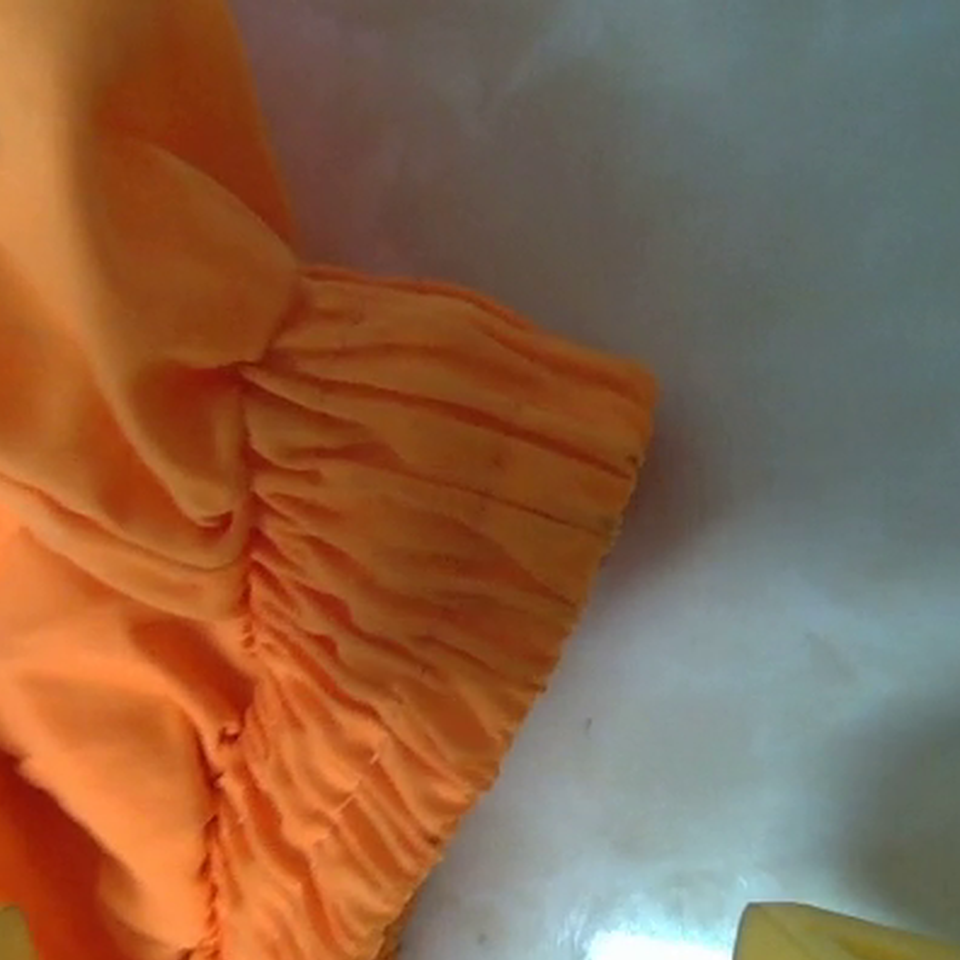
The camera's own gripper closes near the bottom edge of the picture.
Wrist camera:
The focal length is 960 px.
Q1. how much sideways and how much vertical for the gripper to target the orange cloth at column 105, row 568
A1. left 3.4 cm; up 2.4 cm

